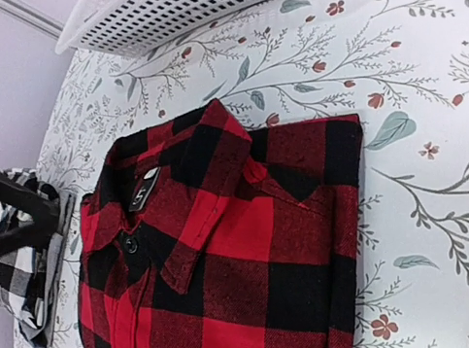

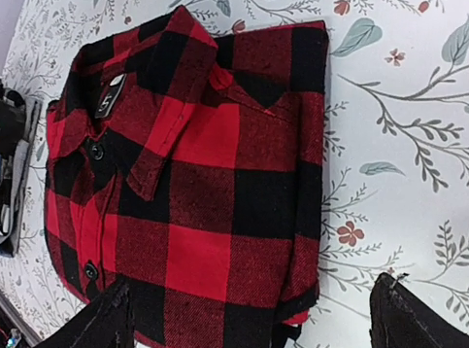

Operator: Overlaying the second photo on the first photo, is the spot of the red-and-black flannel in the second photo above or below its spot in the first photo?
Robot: Above.
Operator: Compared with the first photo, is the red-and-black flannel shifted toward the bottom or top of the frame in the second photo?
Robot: Top.
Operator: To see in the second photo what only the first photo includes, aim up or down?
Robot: Up.
